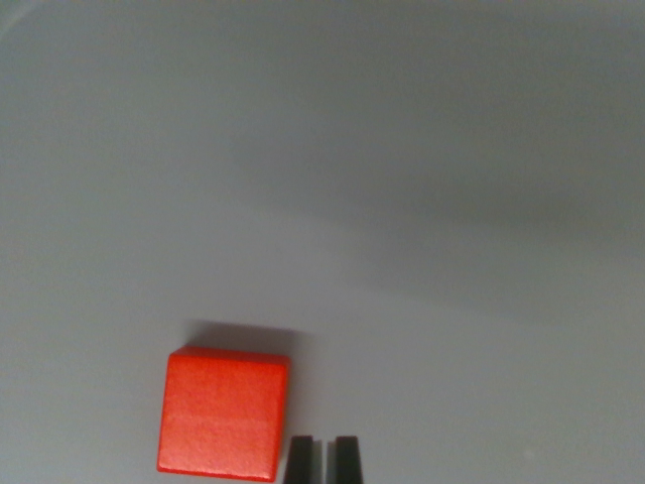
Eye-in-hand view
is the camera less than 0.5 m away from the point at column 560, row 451 yes
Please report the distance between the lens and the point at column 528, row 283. 24.7 cm
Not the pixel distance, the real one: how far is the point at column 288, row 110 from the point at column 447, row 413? 13.7 cm
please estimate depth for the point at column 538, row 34 24.8 cm
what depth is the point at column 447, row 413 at 24.7 cm
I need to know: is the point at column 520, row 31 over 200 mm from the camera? yes
